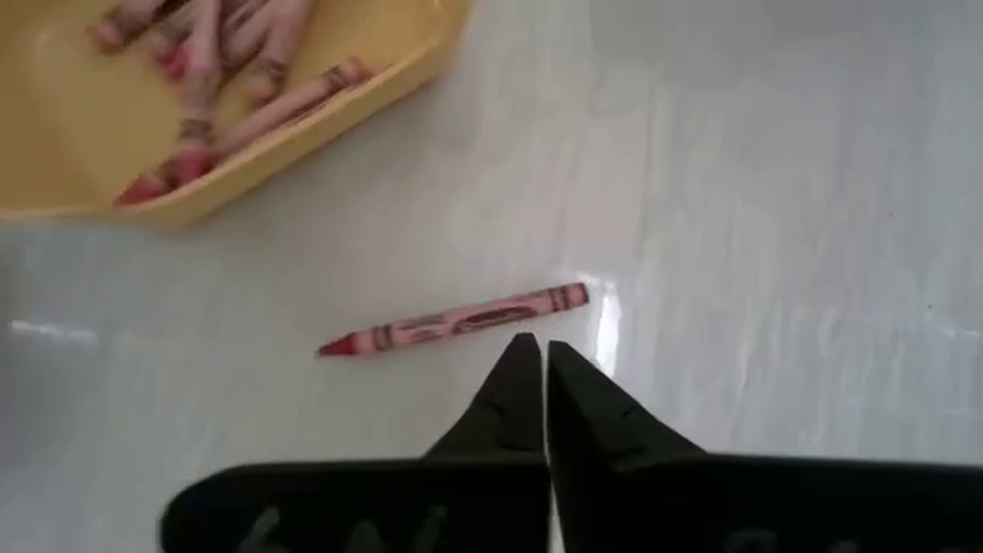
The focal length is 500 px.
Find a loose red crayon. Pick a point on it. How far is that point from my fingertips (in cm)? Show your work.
Where the fingertips would meet: pixel (546, 362), depth ≈ 10.9 cm
Loose red crayon: pixel (455, 321), depth ≈ 17.0 cm
Ahead = object depth - fingertip depth = 17.0 - 10.9 = 6.1 cm
Right of the fingertips ≈ -2.5 cm
Down from the fingertips ≈ -0.4 cm
Distance = √(ahead² + right² + down²) = √(6.1² + (-2.5)² + (-0.4)²) = 6.6 cm
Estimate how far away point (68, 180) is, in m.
0.155
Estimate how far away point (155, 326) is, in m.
0.166
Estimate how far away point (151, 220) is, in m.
0.141
